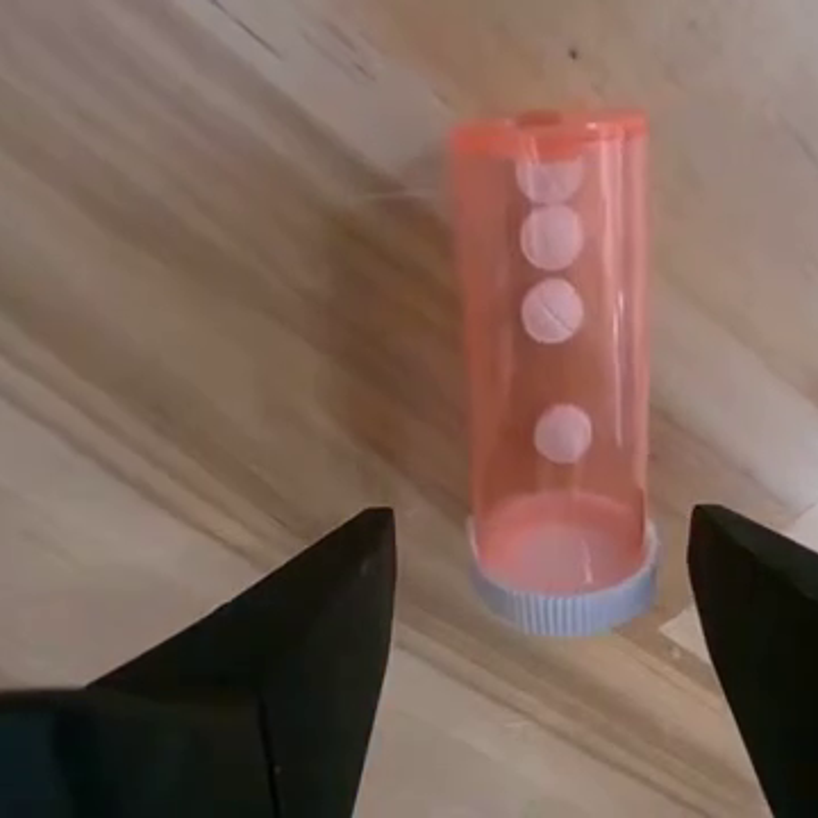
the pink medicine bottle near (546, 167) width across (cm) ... 2.5
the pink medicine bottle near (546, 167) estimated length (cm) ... 6.7
